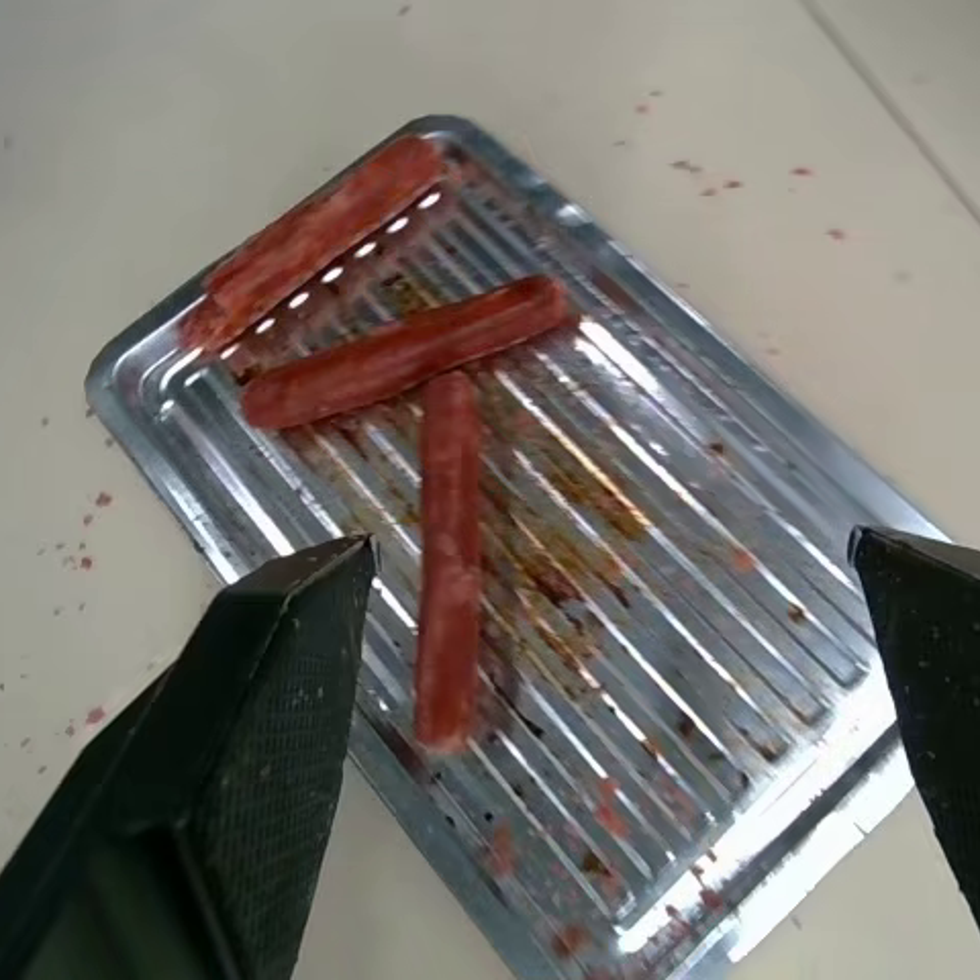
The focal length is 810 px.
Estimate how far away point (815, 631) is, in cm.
19.8
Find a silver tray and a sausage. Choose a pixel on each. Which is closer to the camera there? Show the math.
Silver tray: at (684, 756), depth ≈ 19.1 cm
Sausage: at (280, 256), depth ≈ 22.3 cm
Comparison: 19.1 < 22.3
Closer to the camera: silver tray
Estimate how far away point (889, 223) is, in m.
0.237
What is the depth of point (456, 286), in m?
0.232
